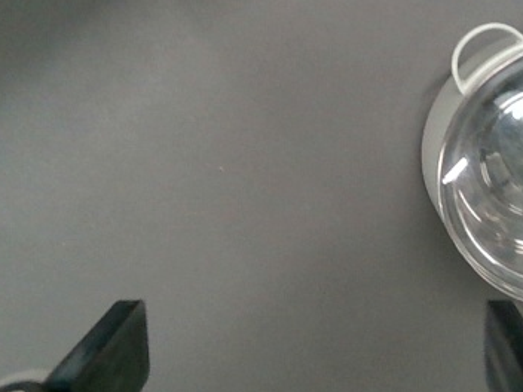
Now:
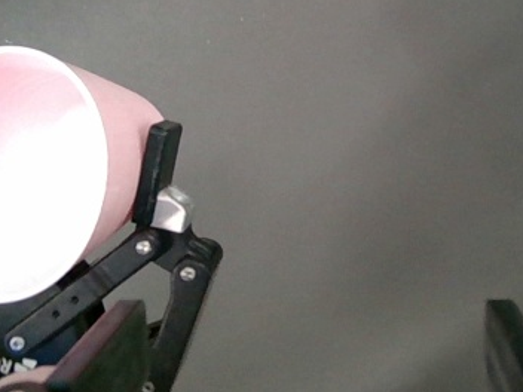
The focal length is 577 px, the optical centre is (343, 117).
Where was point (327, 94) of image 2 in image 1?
[171, 289]
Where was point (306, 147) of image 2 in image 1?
[154, 336]
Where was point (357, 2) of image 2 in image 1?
[193, 211]
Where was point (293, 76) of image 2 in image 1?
[140, 273]
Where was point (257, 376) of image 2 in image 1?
out of view
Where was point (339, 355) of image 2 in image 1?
out of view
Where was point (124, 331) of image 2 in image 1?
on the gripper
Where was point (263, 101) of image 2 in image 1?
[114, 295]
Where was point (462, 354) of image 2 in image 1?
out of view
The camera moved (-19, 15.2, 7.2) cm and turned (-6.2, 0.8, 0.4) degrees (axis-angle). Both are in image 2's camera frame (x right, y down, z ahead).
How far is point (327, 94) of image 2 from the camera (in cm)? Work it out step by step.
In image 1: (171, 289)
Lens distortion: small
With the camera's turn undone = (171, 289) rotated by (6.2, -0.8, -0.4) degrees = (168, 225)
Shift in x = 168 - 327 = -159 px
Pixels from centre = 168 - 343 = -175 px
Depth = (focal length * move right - pixels from centre * move ahead) / shift = (577 * (-19) - (-175) * 7.2) / (-159) = (-10963 - (-1260)) / (-159) = -9703 / (-159) = 61.0 cm
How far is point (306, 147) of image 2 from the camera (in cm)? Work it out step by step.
In image 1: (154, 336)
Lens distortion: small
With the camera's turn undone = (154, 336) rotated by (6.2, -0.8, -0.4) degrees = (153, 269)
Shift in x = 153 - 306 = -153 px
Pixels from centre = 153 - 343 = -190 px
Depth = (focal length * move right - pixels from centre * move ahead) / shift = (577 * (-19) - (-190) * 7.2) / (-153) = (-10963 - (-1368)) / (-153) = -9595 / (-153) = 62.7 cm
